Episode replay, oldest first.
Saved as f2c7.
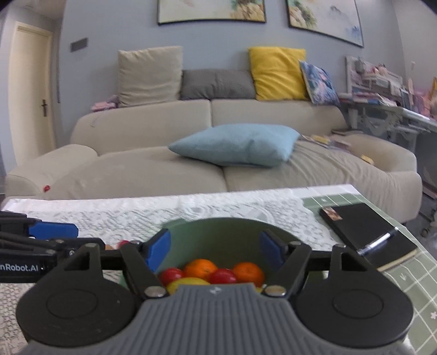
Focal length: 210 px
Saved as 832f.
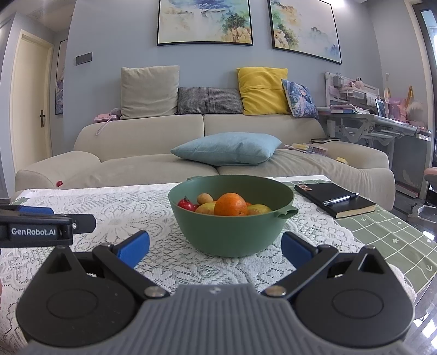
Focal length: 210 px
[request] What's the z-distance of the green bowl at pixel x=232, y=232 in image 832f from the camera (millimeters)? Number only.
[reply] 239
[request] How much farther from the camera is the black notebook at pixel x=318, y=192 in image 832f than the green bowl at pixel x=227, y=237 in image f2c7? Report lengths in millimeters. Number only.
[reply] 236
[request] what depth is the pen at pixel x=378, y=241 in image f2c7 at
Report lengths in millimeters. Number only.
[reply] 265
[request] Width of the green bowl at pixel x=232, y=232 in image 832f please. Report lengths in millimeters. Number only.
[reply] 162
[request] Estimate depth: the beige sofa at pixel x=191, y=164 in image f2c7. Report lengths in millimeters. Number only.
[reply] 749
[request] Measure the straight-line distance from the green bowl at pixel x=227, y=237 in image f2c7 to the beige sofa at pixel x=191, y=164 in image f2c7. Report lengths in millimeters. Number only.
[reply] 519
